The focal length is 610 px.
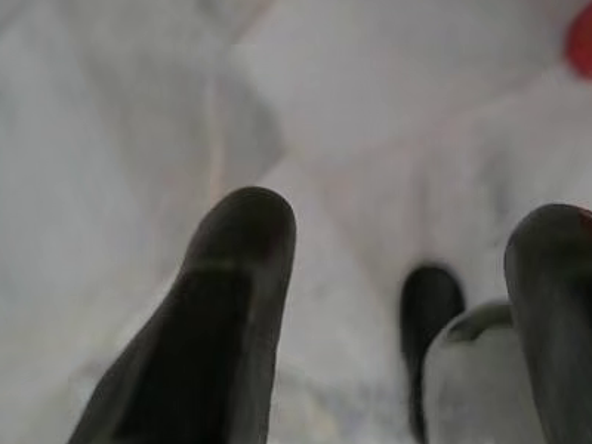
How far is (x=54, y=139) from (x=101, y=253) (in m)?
0.140

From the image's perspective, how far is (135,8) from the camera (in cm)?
69.0

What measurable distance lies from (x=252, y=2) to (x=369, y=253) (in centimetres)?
30.7

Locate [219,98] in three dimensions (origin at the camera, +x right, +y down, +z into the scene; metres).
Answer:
(-0.083, -0.136, 0.676)

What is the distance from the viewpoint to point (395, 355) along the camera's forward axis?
65.1cm

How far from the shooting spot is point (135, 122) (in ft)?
2.263

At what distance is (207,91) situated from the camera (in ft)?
2.223

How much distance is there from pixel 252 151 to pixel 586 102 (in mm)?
369

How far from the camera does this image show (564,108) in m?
0.625

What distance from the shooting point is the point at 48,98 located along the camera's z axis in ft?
2.321

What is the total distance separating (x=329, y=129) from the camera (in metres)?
0.659

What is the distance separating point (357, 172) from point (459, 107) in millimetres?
132

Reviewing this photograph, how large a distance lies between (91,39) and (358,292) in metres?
0.414

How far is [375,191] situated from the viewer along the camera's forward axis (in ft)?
2.143

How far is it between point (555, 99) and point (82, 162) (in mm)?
529

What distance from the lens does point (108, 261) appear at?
69.6cm

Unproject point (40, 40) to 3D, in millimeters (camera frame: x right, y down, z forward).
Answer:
(-290, -207, 713)

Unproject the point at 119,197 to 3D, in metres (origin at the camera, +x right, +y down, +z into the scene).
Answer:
(-0.196, -0.027, 0.693)
